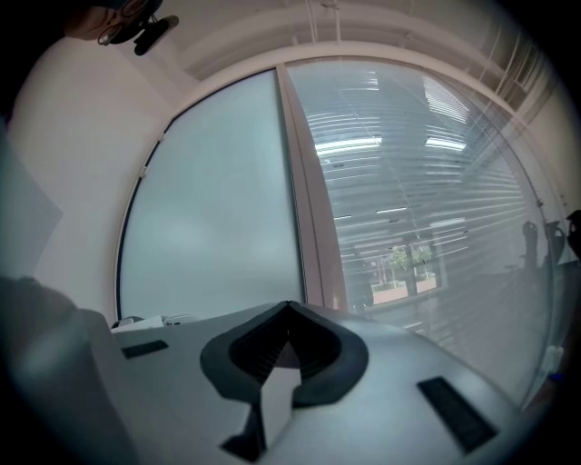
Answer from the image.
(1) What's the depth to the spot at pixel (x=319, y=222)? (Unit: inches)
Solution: roughly 9.7 in
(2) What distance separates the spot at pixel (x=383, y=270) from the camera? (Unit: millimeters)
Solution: roughly 221 mm
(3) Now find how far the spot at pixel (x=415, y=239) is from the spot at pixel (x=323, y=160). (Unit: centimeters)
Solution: roughly 26.3 cm
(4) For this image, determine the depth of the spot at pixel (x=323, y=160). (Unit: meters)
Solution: roughly 0.296 m
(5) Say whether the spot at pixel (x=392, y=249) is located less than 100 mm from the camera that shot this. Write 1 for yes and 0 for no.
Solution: 0
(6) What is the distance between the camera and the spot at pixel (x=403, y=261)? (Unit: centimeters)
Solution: roughly 21.6 cm
